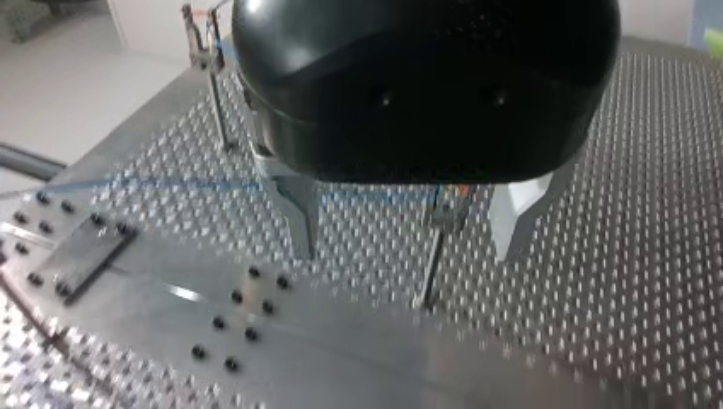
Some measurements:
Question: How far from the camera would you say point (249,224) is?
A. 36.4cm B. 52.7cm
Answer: B. 52.7cm

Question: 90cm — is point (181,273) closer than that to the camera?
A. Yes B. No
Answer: A. Yes

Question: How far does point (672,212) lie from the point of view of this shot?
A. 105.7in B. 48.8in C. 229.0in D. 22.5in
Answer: D. 22.5in

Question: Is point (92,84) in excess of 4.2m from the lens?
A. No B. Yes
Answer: A. No

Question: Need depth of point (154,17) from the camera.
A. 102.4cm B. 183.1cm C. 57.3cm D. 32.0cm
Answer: B. 183.1cm

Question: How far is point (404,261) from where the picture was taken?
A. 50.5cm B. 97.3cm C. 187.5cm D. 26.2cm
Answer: A. 50.5cm

